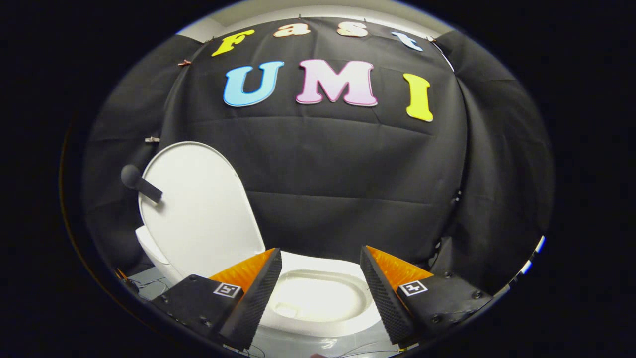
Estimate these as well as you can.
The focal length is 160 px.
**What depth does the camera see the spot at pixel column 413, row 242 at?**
approx. 77.6 cm

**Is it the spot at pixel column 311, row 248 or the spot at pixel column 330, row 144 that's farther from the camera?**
the spot at pixel column 311, row 248

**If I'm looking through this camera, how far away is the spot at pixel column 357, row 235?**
approx. 76.1 cm

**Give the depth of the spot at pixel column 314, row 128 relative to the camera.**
approx. 66.2 cm

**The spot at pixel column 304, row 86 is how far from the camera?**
approx. 61.8 cm

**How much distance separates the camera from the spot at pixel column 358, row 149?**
approx. 67.6 cm

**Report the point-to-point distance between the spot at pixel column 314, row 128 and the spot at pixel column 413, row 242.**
approx. 86.6 cm

